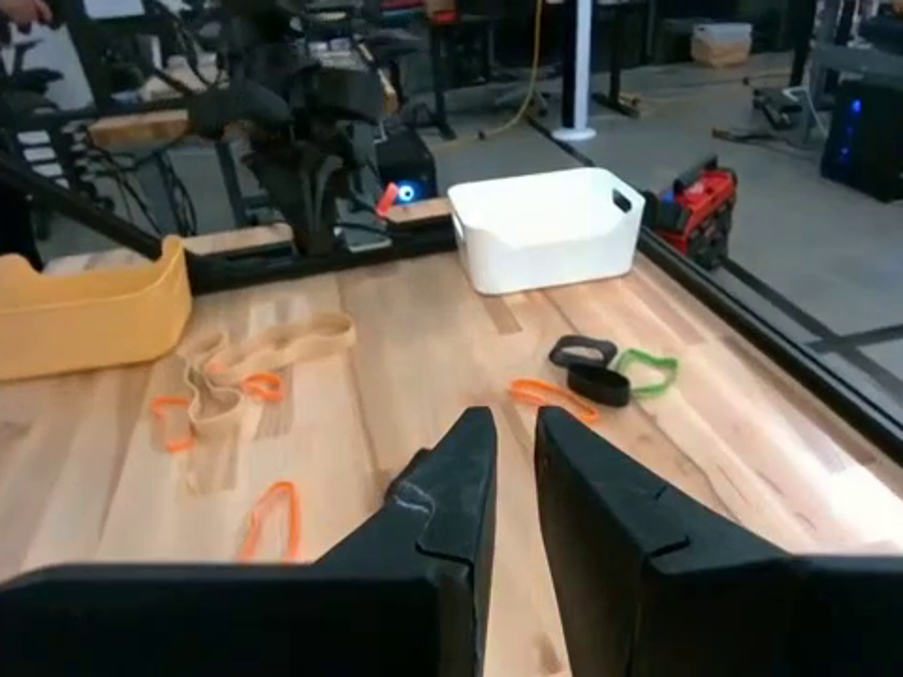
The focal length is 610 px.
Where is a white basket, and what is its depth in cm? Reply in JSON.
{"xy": [552, 205], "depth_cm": 72.4}
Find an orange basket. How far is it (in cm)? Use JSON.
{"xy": [32, 326], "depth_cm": 53.8}
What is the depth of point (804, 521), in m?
0.381
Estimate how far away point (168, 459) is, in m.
0.469
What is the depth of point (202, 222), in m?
2.710
